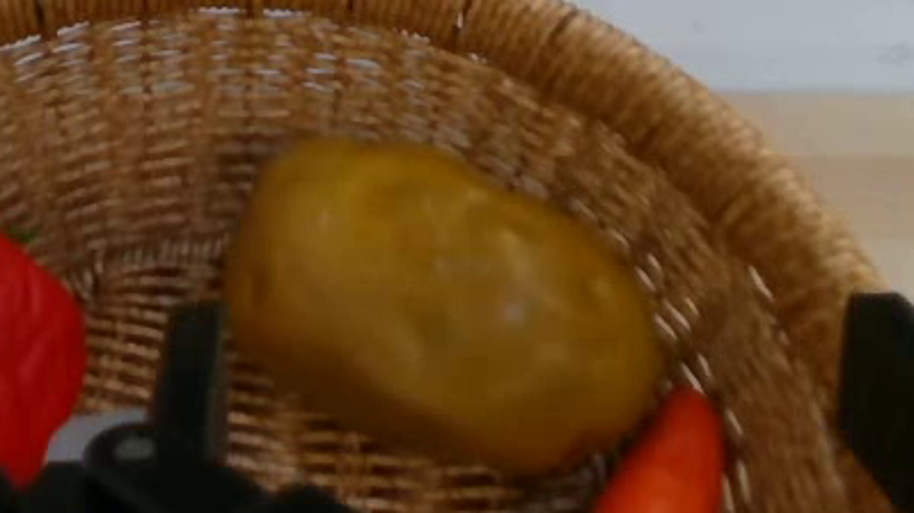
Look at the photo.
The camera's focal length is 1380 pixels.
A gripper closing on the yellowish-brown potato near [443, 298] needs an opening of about 2 inches.
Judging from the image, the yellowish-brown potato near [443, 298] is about 4 inches long.
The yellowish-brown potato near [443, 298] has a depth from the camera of 11 inches.
